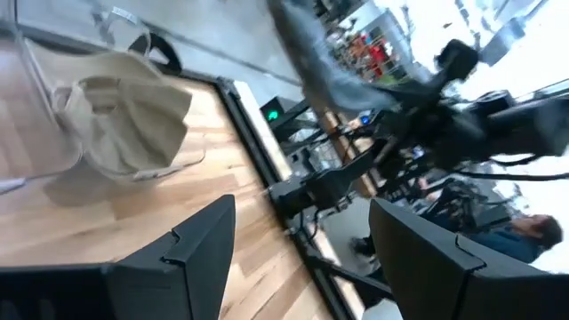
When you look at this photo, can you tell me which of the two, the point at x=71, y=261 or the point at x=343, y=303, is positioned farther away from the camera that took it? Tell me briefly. That would be the point at x=343, y=303.
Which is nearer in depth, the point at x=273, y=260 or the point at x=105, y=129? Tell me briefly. That's the point at x=105, y=129.
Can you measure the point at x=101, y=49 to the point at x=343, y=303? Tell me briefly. Somewhere around 73.9 cm.
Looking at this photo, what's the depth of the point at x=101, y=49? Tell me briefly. It's 47.5 cm away.
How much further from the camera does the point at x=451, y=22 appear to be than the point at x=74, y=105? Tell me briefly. 393.7 cm more distance.
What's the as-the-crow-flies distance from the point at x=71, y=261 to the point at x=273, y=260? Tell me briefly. ~37.5 cm
